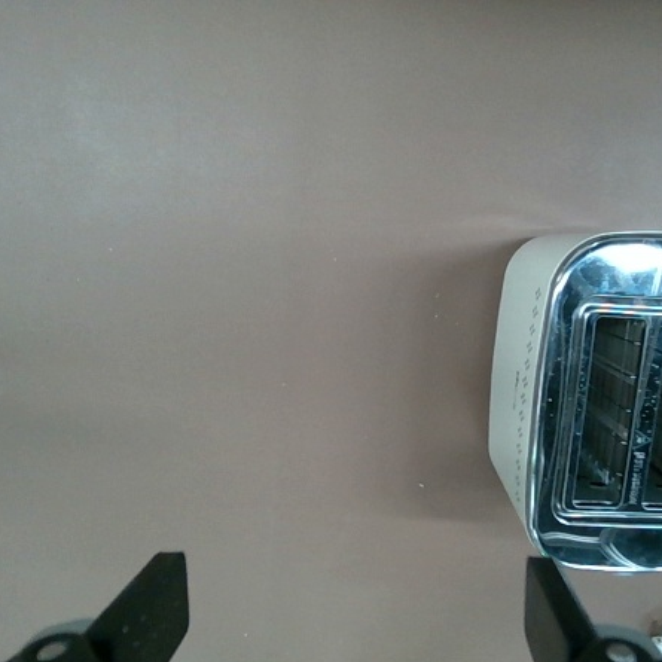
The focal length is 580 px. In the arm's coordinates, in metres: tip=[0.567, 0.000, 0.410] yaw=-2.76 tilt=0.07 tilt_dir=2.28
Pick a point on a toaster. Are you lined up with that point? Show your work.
Toaster: pixel (634, 403)
Going straight down, the gripper lands at: (375, 346)
Error right in the image ≈ 0.185 m
Error up in the image ≈ -0.017 m
Image right, in the arm's axes = (cos(yaw), sin(yaw)) = (cos(-2.76), sin(-2.76)) = (-0.928, -0.372)
Image up, in the arm's axes = (-sin(yaw), cos(yaw)) = (0.372, -0.928)
Move = error right · image right + error up · image up = 0.185 · (-0.928, -0.372) + (-0.017) · (0.372, -0.928) = (-0.178, -0.053) m
New position = tip + move = (0.567, 0.000) + (-0.178, -0.053) = (0.389, -0.053) m
Distance to move = √((-0.178)² + (-0.053)²) = 0.186 m
Lined up (within 0.02 m)? 0.186 ≥ 0.02, so no
